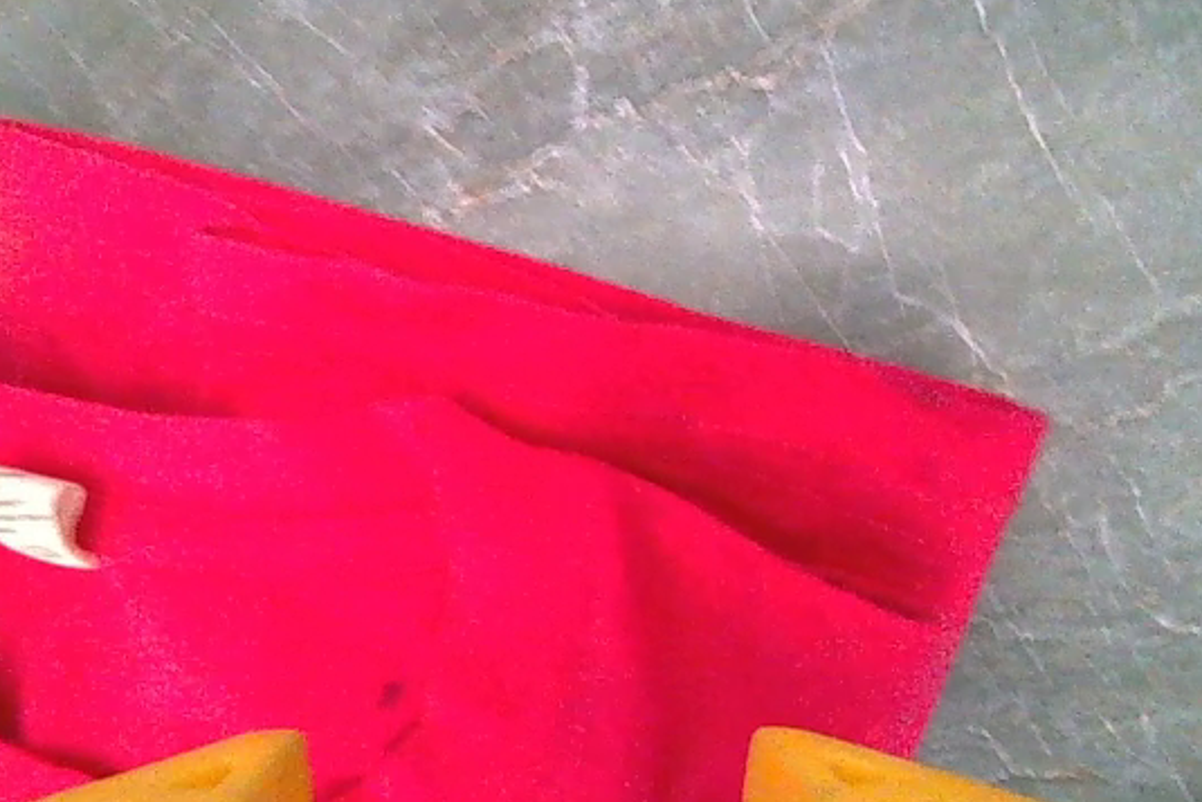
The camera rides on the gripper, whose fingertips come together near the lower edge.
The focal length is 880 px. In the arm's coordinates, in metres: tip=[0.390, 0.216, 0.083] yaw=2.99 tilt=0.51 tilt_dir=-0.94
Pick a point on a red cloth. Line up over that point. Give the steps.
Red cloth: at (517, 526)
Where the gripper would land: (634, 639)
Gap right in the image ≈ -0.019 m
Gap up in the image ≈ 0.016 m
Image right, in the arm's axes = (cos(yaw), sin(yaw)) = (cos(2.99), sin(2.99)) = (-0.989, 0.151)
Image up, in the arm's axes = (-sin(yaw), cos(yaw)) = (-0.151, -0.989)
Move = gap right * image right + gap up * image up = -0.019 * (-0.989, 0.151) + 0.016 * (-0.151, -0.989) = (0.016, -0.019) m
Goal = tip + move = (0.390, 0.216) + (0.016, -0.019) = (0.406, 0.197) m
Length of the move = sqrt(0.016^2 + (-0.019)^2) = 0.025 m
Lined up before the move (within 0.02 m)? 0.025 >= 0.02, so no
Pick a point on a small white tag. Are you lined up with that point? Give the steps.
Small white tag: at (28, 513)
Where the gripper would land: (634, 639)
Gap right in the image ≈ -0.107 m
Gap up in the image ≈ 0.015 m
Image right, in the arm's axes = (cos(yaw), sin(yaw)) = (cos(2.99), sin(2.99)) = (-0.989, 0.151)
Image up, in the arm's axes = (-sin(yaw), cos(yaw)) = (-0.151, -0.989)
Move = gap right * image right + gap up * image up = -0.107 * (-0.989, 0.151) + 0.015 * (-0.151, -0.989) = (0.104, -0.031) m
Goal = tip + move = (0.390, 0.216) + (0.104, -0.031) = (0.494, 0.185) m
Length of the move = sqrt(0.104^2 + (-0.031)^2) = 0.109 m
Lined up (within 0.02 m)? 0.109 >= 0.02, so no
